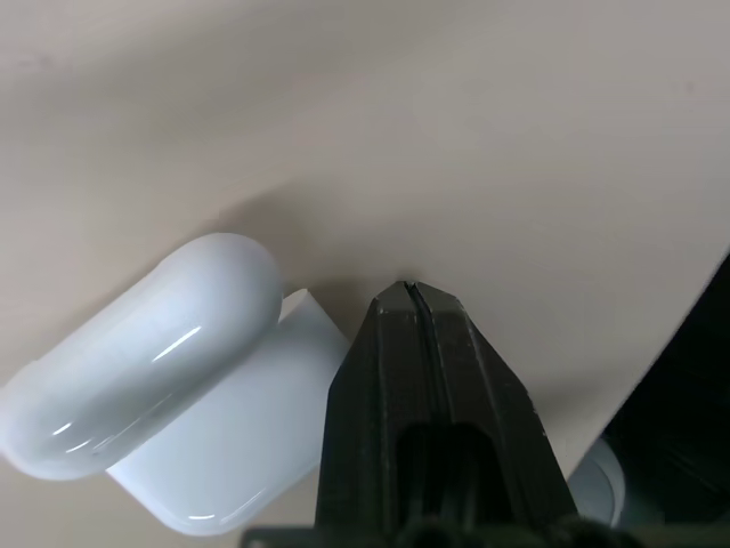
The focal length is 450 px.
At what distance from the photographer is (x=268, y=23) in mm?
87

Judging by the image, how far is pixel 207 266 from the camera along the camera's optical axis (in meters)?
0.070

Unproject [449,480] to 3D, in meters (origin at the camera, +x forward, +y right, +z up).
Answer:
(0.061, 0.012, -0.028)

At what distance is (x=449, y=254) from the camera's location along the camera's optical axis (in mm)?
102

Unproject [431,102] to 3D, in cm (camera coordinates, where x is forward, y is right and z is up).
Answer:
(9.5, 1.4, 3.7)

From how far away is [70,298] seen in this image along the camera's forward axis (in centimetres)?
8.8

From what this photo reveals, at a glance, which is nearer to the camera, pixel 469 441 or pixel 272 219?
pixel 469 441

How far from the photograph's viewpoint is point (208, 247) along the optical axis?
2.90 inches

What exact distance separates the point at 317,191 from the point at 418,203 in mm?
22

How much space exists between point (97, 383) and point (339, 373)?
3.6 cm

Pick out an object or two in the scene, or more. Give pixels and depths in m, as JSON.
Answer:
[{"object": "open white case", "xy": [171, 376], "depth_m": 0.067}]

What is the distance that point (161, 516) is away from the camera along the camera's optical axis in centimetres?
8.3

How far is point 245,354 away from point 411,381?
2.8 cm

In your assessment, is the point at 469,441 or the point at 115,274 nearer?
the point at 469,441

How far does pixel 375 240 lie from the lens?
98 millimetres

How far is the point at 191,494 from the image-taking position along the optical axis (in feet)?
0.272
